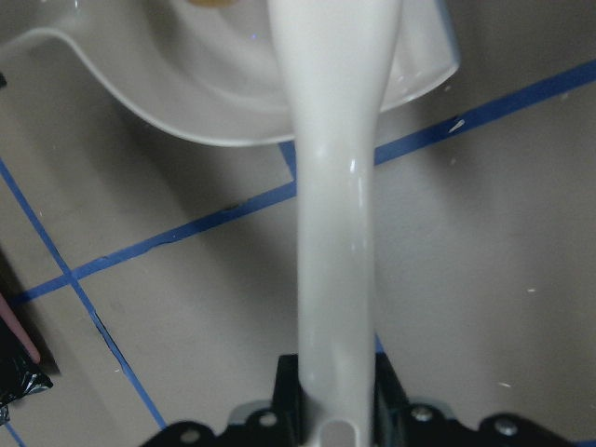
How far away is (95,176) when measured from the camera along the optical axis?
0.335 metres

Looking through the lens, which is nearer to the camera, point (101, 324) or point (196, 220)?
point (196, 220)

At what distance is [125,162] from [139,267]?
9.0 centimetres

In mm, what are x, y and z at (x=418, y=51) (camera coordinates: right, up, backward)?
(65, 95, -237)

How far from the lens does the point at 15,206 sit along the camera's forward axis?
0.374 meters

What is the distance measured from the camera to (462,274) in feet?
0.913

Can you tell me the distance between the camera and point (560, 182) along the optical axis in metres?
0.241

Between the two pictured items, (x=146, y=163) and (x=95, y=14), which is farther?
(x=146, y=163)

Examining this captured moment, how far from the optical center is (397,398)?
124 millimetres

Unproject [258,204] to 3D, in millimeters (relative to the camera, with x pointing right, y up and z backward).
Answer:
(-29, 15, -302)

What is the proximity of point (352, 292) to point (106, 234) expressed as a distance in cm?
28.1

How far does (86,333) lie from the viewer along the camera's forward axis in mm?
411

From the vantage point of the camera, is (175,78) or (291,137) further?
(175,78)

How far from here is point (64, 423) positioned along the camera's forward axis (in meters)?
0.484

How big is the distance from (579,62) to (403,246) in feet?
0.451

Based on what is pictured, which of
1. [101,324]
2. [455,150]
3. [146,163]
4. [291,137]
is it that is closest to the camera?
[291,137]

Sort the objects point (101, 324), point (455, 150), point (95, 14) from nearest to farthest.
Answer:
1. point (455, 150)
2. point (95, 14)
3. point (101, 324)

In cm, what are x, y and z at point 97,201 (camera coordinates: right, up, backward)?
(-16.1, 1.9, -34.4)

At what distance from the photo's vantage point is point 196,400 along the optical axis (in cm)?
40.3

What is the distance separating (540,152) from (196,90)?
0.682 feet

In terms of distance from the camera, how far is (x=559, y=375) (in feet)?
0.938

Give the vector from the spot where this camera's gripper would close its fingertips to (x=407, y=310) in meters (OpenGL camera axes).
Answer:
(0.063, -0.002, -0.140)

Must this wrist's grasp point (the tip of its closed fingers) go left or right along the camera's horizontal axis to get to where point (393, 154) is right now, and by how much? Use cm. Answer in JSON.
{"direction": "right", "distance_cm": 4.5}

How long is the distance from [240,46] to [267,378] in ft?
0.851

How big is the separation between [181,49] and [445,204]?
0.625 feet

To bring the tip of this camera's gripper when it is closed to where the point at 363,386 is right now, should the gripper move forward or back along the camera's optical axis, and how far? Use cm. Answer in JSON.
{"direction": "back", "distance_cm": 2.6}

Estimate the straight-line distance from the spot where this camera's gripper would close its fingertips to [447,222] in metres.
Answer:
0.147
